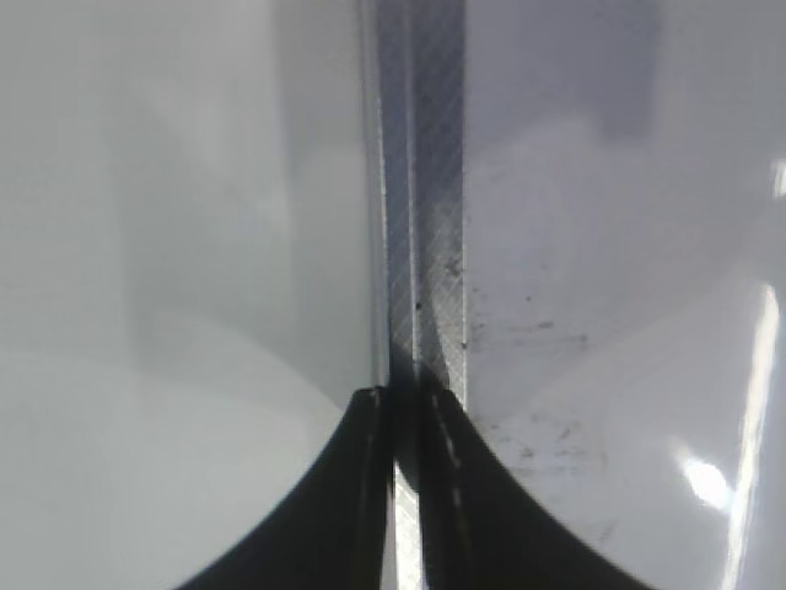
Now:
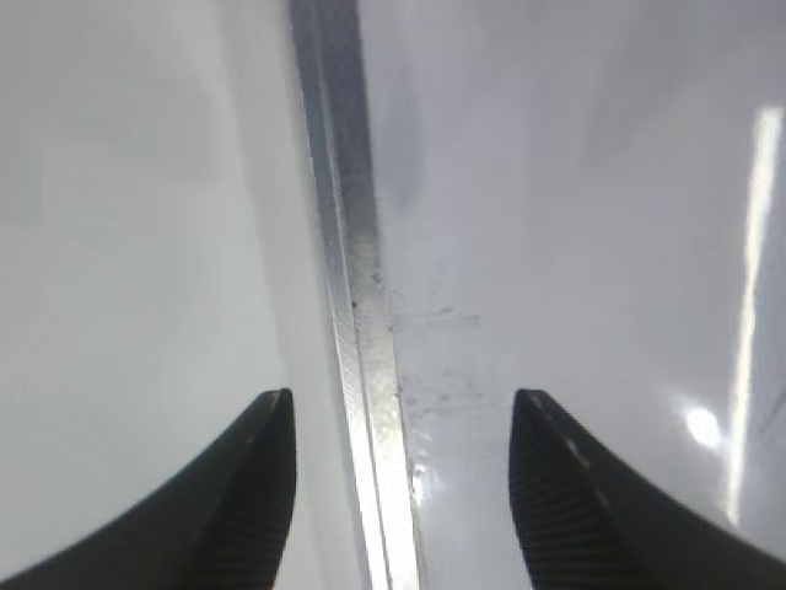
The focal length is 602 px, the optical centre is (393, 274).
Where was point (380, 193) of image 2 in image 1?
[471, 143]
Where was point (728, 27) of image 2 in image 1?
out of view
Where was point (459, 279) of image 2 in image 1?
[568, 281]
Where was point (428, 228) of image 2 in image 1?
[532, 201]
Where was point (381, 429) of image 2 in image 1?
hidden
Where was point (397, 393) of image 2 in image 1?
hidden
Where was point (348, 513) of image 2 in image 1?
out of view
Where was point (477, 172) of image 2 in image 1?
[610, 126]
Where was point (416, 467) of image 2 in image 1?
hidden
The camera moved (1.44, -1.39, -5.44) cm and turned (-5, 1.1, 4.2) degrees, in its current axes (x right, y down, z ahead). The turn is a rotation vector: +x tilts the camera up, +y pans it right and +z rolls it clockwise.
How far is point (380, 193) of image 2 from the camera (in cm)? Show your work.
Match in image 1: (471, 143)
Lens distortion: small
With the camera's turn undone = (471, 143) rotated by (5, -1.1, -4.2) degrees = (449, 82)
Parallax in y = 82 − 193 = -111 px
Pixels from centre = 82 − 274 = -192 px
Depth = (focal length × move down − pixels from centre × move ahead) / parallax = (602 × (-1.39) − (-192) × (-5.44)) / (-111) = (-836.78 − 1044.48) / (-111) = -1881.26 / (-111) = 16.9 cm
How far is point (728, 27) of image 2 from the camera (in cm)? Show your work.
Match in image 1: out of view, so can't triangulate
Estimated depth ≈ 17.5 cm
